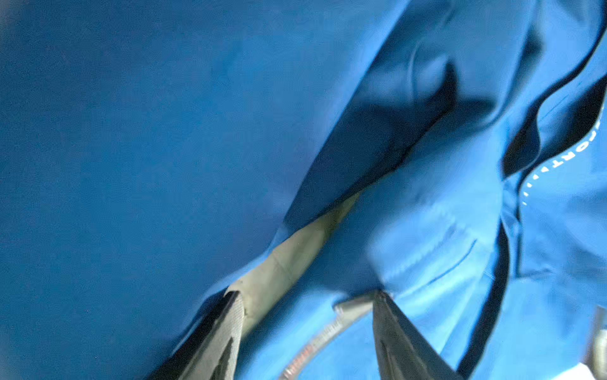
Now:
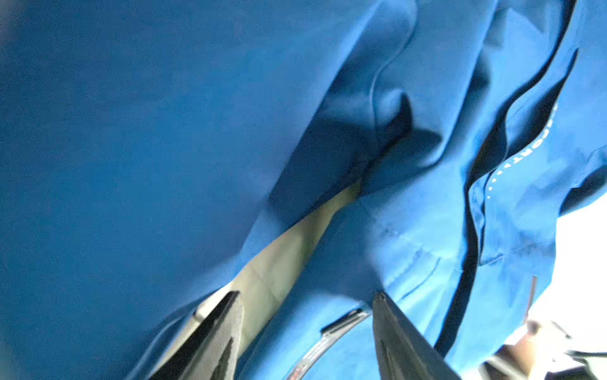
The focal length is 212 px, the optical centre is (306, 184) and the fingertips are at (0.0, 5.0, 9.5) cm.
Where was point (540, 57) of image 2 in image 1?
[579, 50]
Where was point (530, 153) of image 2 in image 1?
[572, 157]
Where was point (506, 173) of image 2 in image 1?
[543, 178]
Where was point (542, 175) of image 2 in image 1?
[586, 187]
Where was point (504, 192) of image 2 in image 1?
[541, 201]
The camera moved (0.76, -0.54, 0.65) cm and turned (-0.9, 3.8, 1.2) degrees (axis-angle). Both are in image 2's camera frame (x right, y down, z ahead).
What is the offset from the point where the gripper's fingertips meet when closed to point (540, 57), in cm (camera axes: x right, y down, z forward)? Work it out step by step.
In image 1: (579, 50)
Lens distortion: small
Corrected for the turn = (579, 50) rotated by (0.9, -3.8, -1.2) degrees = (544, 51)
Disparity in y = 51 − 57 = -6 px, too small to triangulate
Depth by eye ≈ 12.1 cm
Right of the camera ≈ 13.4 cm
Down from the camera ≈ -6.8 cm
Offset = (right, down, depth) − fingertips = (13.4, -6.8, 12.1) − (0.0, 5.0, 9.5) = (13.4, -11.8, 2.6) cm
Is that point where the fingertips would close? no
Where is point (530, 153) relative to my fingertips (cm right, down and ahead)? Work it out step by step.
In image 1: (572, 157)
Lens distortion: small
Corrected for the turn = (572, 157) rotated by (0.9, -3.8, -1.2) degrees = (538, 151)
Disparity in x = 538 − 530 = 8 px, too small to triangulate
Depth by eye ≈ 14.9 cm
Right of the camera ≈ 15.8 cm
Down from the camera ≈ -2.0 cm
Offset = (right, down, depth) − fingertips = (15.8, -2.0, 14.9) − (0.0, 5.0, 9.5) = (15.8, -7.0, 5.4) cm
Is that point where the fingertips would close? no
